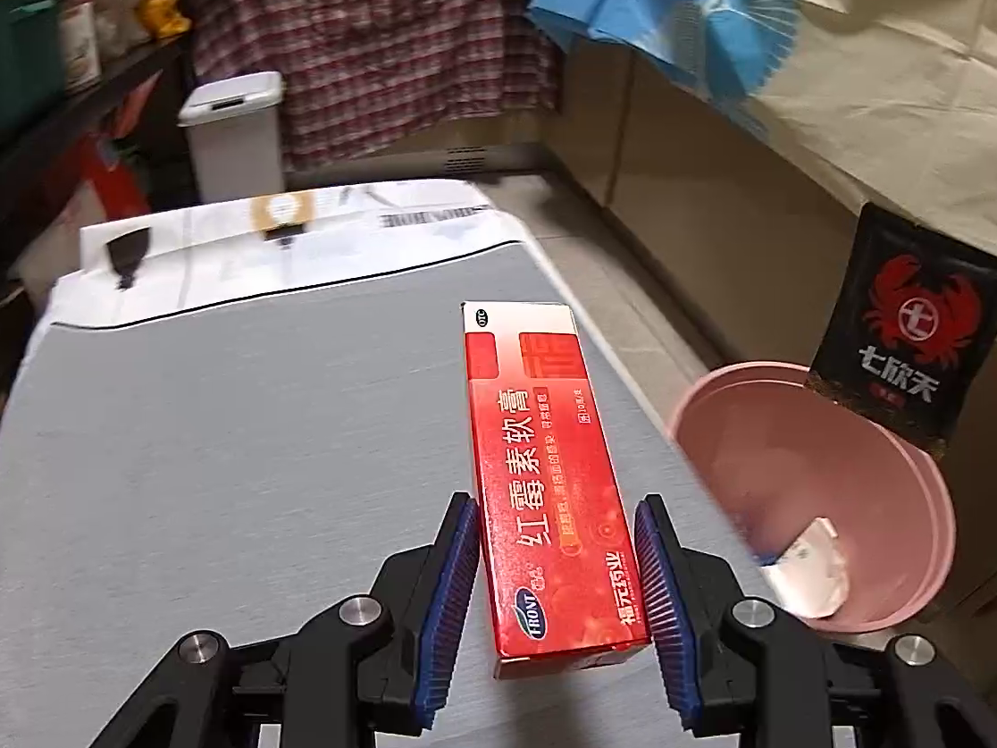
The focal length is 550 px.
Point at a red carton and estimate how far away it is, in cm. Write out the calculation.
Pixel: (548, 487)
Endpoints: (476, 490), (615, 473)
Size in pixels = √((615 − 476)² + (490 − 473)²) = 140 px
Physical size ≈ 3.4 cm
Depth = focal length × physical size ÷ size in pixels = 550 × 3.4 ÷ 140 = 13.4 cm
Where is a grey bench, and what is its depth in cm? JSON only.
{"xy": [204, 460], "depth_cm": 27.4}
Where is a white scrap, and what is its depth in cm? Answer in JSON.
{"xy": [807, 576], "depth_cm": 50.2}
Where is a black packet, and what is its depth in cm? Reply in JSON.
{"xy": [909, 335], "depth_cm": 18.9}
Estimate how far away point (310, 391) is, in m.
0.327
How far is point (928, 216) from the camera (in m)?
0.374
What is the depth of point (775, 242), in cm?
64.9
